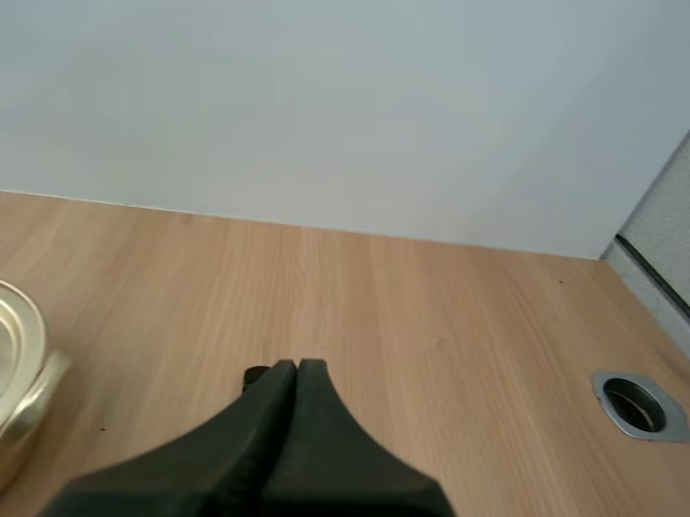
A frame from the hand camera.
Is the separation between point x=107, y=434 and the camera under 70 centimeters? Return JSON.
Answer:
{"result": true}
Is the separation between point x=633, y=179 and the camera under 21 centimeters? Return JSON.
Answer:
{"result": false}
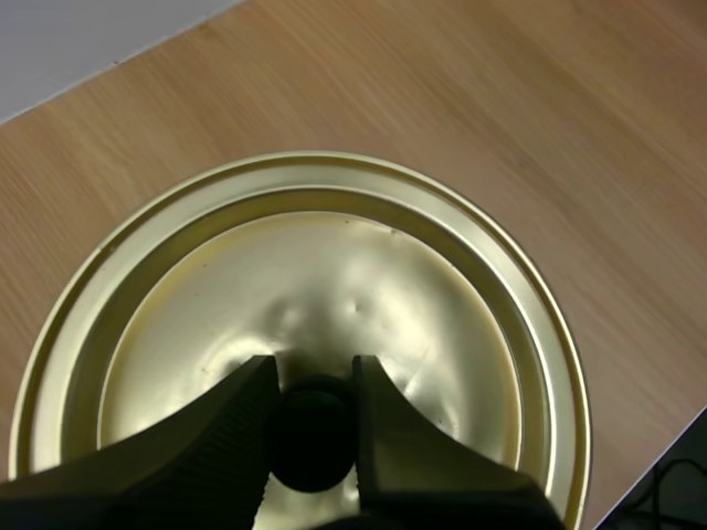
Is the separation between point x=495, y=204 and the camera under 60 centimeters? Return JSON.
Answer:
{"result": true}
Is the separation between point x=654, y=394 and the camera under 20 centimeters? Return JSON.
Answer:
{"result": false}
